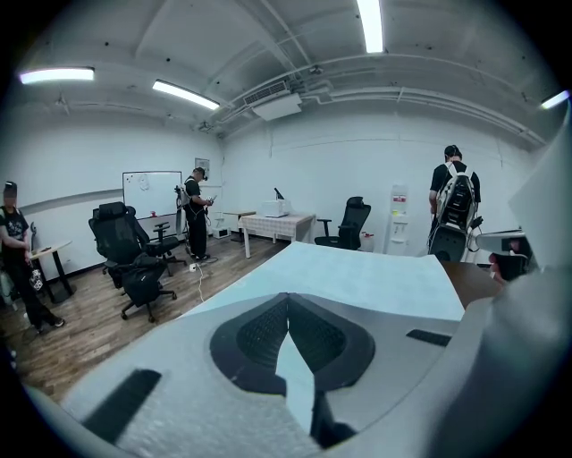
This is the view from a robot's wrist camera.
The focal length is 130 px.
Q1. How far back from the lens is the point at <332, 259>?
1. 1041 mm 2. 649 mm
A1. 2.

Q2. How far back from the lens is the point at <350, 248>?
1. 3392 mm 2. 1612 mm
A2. 2.

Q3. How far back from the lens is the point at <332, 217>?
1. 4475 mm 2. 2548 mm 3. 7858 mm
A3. 2.

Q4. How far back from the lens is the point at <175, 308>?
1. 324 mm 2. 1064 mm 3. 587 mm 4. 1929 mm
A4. 2.

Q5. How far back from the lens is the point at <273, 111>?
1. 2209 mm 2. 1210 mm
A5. 1.

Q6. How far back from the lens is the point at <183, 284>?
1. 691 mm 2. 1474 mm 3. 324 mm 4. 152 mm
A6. 2.

